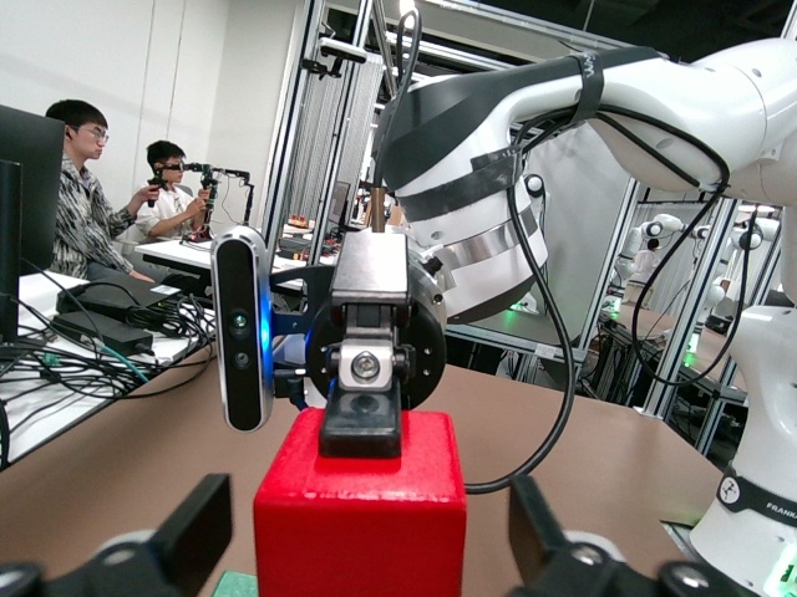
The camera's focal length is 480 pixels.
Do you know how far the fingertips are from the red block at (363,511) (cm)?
4.0
